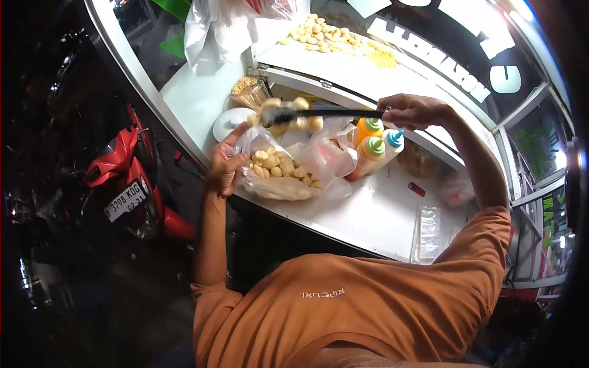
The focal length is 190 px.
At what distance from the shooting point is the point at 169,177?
4.598 feet

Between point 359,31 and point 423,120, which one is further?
point 359,31

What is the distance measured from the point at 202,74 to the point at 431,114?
16.89 inches

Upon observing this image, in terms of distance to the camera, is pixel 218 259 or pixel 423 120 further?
pixel 218 259

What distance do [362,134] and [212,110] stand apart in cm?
38.0

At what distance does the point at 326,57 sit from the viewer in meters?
0.514

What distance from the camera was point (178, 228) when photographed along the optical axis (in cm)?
105.8

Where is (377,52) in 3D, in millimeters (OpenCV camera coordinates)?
(367, -574, 598)

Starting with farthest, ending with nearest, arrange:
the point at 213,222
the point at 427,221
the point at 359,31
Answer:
the point at 359,31, the point at 427,221, the point at 213,222

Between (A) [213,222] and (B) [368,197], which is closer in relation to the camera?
(A) [213,222]

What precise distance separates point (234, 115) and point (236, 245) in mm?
1434

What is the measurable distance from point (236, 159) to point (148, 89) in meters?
0.190

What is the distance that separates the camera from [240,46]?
0.326 meters

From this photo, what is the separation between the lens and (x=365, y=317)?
0.183 meters

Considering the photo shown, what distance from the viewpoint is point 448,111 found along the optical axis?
0.678 feet

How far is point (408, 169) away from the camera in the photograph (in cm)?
59.2

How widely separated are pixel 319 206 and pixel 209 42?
48.4cm

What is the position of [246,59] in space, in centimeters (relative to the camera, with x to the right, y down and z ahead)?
(-12.5, -34.2, 41.2)

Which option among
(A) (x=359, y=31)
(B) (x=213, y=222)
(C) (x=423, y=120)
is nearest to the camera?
(C) (x=423, y=120)

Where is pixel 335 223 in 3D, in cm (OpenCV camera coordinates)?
(12.4, 10.7, 52.7)

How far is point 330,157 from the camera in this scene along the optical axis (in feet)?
1.499

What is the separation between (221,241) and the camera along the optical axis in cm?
35.4

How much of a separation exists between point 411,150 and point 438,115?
0.390 metres
